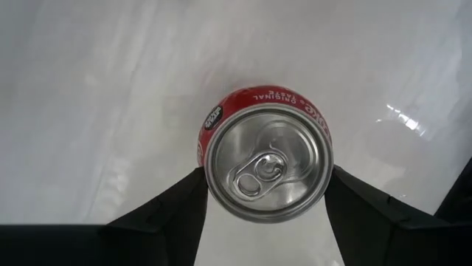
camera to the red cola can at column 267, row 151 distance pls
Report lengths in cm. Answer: about 9.3 centimeters
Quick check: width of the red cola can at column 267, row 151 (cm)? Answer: about 5.4 centimeters
